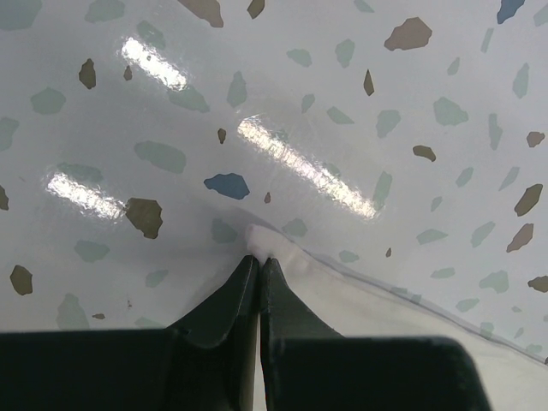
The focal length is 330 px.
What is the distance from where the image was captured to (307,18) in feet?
0.444

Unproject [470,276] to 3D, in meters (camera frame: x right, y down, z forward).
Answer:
(0.111, 0.040, 0.192)

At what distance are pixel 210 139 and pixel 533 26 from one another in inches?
6.30

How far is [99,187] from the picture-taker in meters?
0.137

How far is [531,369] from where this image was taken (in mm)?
226

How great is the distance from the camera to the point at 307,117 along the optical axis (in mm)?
147

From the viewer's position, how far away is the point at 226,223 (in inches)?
6.02

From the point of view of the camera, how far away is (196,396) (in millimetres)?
45

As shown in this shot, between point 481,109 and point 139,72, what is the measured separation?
15.8cm

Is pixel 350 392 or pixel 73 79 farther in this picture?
pixel 73 79

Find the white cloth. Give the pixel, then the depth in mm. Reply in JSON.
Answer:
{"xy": [360, 300], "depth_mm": 179}

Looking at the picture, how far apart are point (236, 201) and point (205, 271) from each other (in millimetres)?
37

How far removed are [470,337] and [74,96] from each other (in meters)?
0.246

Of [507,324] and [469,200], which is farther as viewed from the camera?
[507,324]

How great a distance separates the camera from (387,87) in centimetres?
15.0

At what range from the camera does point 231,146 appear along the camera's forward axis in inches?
5.66

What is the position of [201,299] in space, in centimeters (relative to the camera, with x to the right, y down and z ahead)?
(-3.8, 4.4, 16.1)

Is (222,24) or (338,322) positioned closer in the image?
(222,24)
